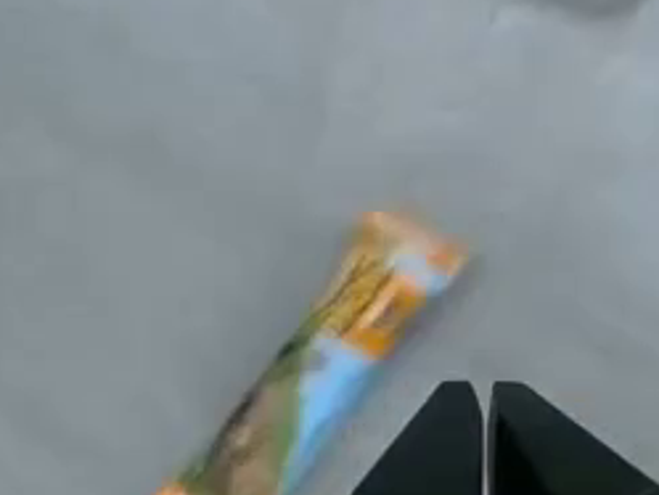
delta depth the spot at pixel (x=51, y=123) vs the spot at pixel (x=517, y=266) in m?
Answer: 0.086 m.
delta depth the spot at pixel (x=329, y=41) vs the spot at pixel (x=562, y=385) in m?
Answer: 0.062 m.
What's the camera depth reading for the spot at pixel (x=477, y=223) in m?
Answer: 0.301 m.
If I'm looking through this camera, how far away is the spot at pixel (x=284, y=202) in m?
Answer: 0.330 m.
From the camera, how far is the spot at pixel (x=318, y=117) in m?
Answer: 0.333 m.
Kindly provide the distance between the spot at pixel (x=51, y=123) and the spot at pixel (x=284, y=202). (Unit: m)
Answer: 0.118 m.
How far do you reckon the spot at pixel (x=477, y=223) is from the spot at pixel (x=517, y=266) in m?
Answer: 0.021 m.
